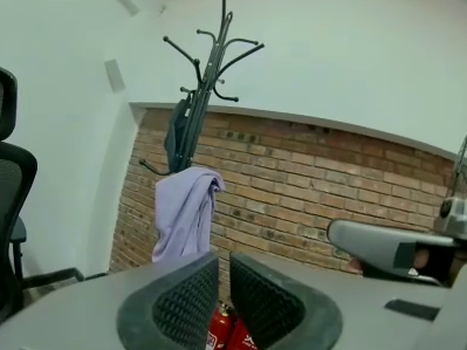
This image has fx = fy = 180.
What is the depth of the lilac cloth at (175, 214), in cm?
51.1
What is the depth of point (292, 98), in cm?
74.8
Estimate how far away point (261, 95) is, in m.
0.800
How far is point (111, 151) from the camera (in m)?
1.082
